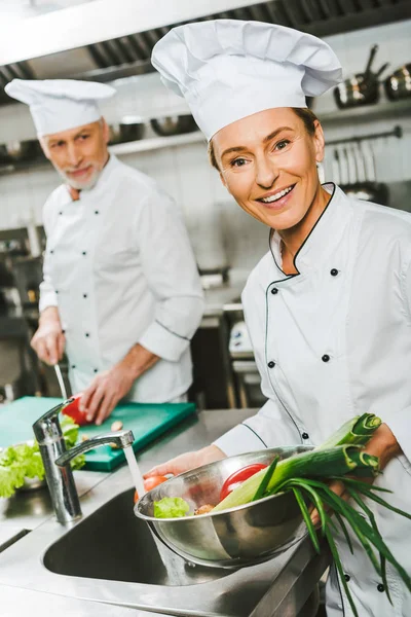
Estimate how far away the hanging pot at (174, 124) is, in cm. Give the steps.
Opposite edges: (151, 129), (196, 122)
Real span: about 27.4 cm
Apparent span = sqrt((196 - 151)^2 + (129 - 122)^2) = 46 px
Focal length: about 650 px
Depth = focal length * real span / apparent span = 650 * 27.4 / 46 = 387.2 cm
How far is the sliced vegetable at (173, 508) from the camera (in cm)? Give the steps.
Opposite edges: (153, 508), (189, 508)
Real span: about 5.9 cm
Apparent span = 189 - 153 = 36 px
Depth = focal length * real span / apparent span = 650 * 5.9 / 36 = 106.5 cm
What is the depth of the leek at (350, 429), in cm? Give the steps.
Opposite edges: (318, 448), (380, 420)
Real span: about 10.2 cm
Apparent span = sqrt((380 - 318)^2 + (448 - 420)^2) = 68 px
Depth = focal length * real span / apparent span = 650 * 10.2 / 68 = 97.5 cm
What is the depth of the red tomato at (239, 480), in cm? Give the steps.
Opposite edges: (219, 499), (265, 464)
Real span: about 9.8 cm
Apparent span = sqrt((265 - 219)^2 + (499 - 464)^2) = 58 px
Depth = focal length * real span / apparent span = 650 * 9.8 / 58 = 109.8 cm
